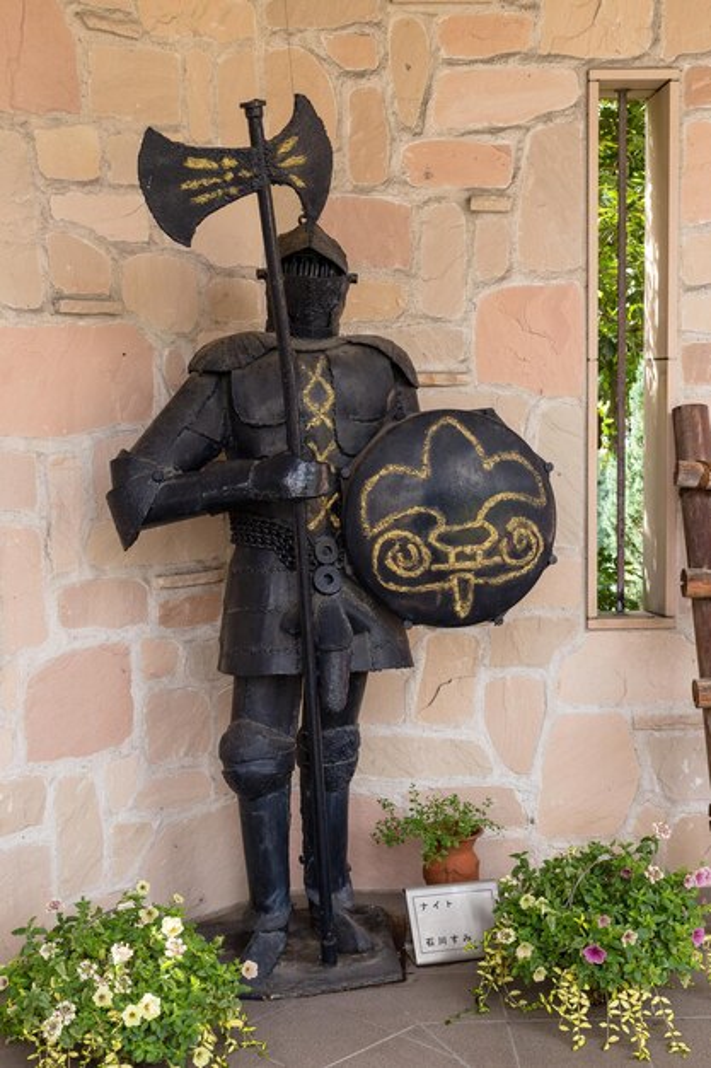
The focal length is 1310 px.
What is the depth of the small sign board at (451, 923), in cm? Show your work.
Edges: (405, 899), (497, 899)
Physical size ≈ 20.3 cm
Size in the image = 497 - 405 = 92 px
Distance = focal length × physical size / size in the image = 1310 × 20.3 / 92 = 289.1 cm
